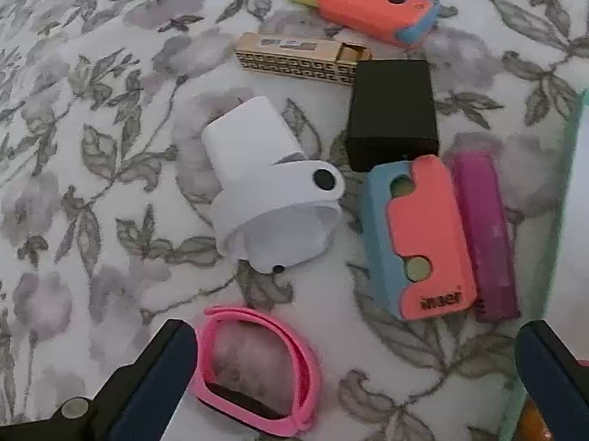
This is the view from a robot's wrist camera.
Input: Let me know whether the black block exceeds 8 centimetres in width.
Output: No
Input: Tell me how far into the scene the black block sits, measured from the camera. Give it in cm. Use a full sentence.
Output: The camera's distance to the black block comes out to 17.2 centimetres.
